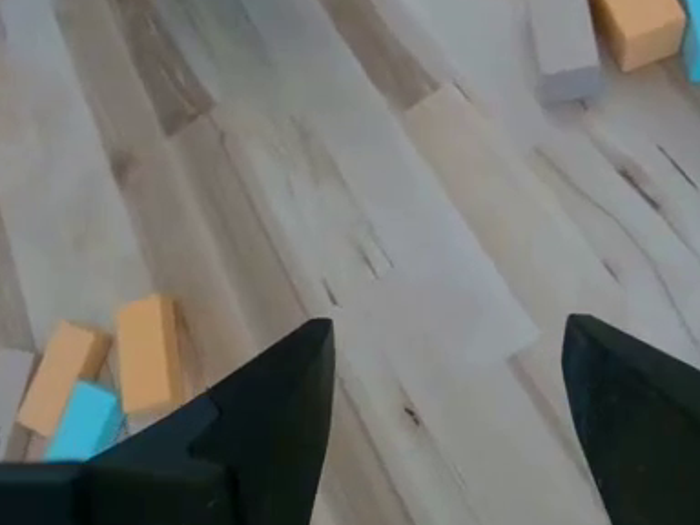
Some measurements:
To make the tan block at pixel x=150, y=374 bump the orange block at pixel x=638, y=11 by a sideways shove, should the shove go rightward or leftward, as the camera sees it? rightward
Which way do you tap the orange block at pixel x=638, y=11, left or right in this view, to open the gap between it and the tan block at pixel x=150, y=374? right
